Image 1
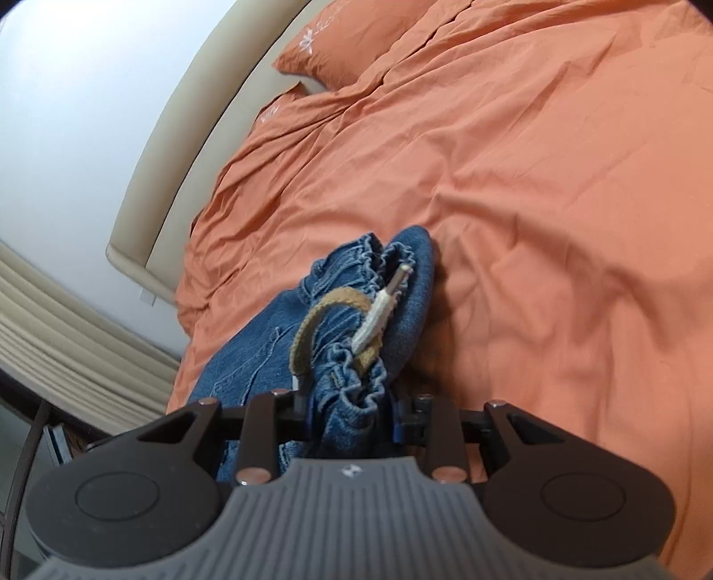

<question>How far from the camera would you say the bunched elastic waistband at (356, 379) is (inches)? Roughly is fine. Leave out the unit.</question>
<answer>4</answer>
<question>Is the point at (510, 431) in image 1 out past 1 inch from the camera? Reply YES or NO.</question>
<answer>YES</answer>
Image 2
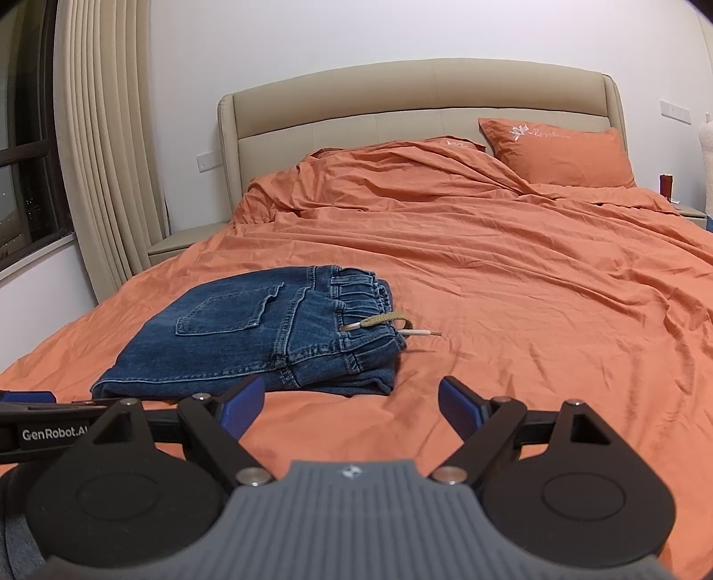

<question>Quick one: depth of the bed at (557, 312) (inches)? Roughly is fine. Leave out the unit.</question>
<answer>15</answer>
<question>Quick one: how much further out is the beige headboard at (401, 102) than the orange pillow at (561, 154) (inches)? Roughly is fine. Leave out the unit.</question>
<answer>9</answer>
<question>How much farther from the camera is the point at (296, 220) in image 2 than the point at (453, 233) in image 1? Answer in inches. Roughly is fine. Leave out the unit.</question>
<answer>28</answer>
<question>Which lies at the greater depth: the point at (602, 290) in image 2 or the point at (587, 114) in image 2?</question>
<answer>point at (587, 114) in image 2</answer>
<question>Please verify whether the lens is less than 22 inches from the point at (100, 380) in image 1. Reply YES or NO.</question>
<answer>NO</answer>
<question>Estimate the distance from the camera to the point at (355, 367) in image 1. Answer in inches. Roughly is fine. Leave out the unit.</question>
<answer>5</answer>
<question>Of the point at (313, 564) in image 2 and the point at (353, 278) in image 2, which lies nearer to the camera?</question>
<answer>point at (313, 564) in image 2</answer>
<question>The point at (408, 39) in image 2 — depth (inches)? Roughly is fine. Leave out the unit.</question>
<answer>46</answer>
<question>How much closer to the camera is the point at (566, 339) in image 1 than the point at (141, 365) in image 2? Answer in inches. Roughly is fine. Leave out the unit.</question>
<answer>8</answer>
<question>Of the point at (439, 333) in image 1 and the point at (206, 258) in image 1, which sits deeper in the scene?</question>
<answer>point at (206, 258) in image 1</answer>
